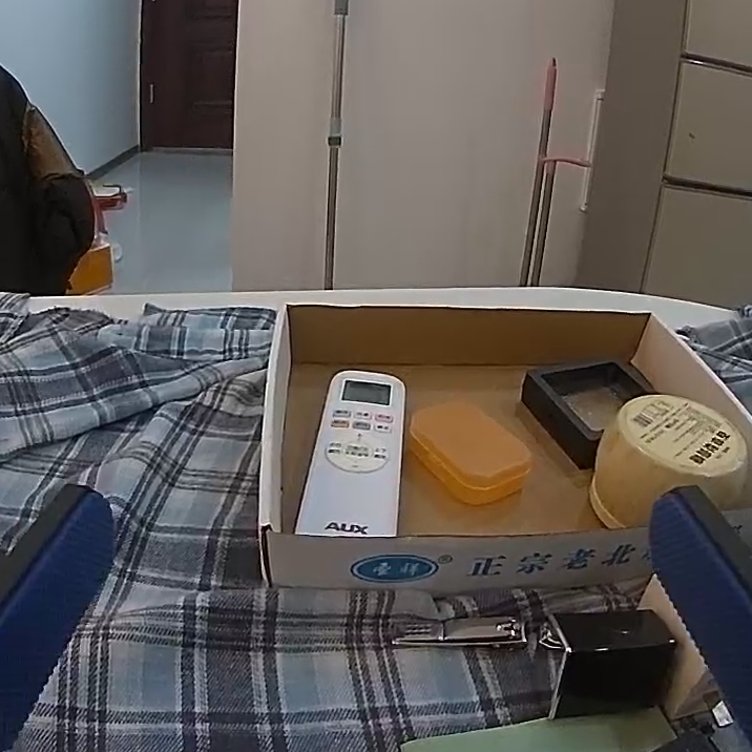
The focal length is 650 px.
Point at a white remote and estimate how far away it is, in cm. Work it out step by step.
Pixel: (353, 451)
Edges: (313, 452), (403, 457)
Span in pixels = √((403 − 313)² + (457 − 452)²) = 90 px
Real span ≈ 4.1 cm
Distance from the camera = focal length × real span / span in pixels = 650 × 4.1 / 90 = 29.6 cm
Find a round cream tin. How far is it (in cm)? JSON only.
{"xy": [673, 461], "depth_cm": 24.9}
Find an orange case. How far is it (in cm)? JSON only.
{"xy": [468, 451], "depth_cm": 29.7}
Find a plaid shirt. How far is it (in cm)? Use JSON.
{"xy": [69, 435], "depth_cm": 30.4}
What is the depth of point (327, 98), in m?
1.567
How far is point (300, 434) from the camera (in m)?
0.325
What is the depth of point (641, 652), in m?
0.178
